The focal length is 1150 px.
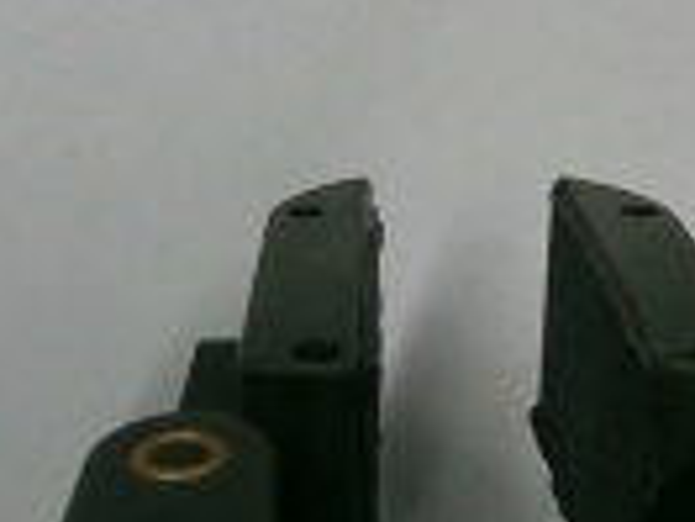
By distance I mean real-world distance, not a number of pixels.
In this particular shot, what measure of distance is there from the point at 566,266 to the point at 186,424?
41 mm

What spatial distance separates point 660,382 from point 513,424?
4.3 centimetres

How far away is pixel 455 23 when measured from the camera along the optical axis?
0.481 feet

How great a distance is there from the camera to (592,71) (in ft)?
0.473

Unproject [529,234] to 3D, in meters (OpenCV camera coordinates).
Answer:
(0.021, -0.003, 0.131)

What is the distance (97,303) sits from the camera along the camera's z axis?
0.406 ft

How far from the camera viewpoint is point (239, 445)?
72mm

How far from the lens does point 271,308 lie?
0.082m

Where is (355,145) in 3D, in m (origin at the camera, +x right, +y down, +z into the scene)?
(0.001, -0.013, 0.136)

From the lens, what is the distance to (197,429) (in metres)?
0.073

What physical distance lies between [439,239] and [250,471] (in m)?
0.065

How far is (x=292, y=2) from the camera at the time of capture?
0.147m

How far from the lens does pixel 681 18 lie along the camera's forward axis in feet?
0.490

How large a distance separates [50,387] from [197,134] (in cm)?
3.5

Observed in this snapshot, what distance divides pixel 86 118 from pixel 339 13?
34 mm

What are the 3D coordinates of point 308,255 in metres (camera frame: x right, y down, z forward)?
(-0.003, 0.000, 0.089)

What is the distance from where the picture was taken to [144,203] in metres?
0.131

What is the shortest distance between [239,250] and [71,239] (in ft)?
0.061
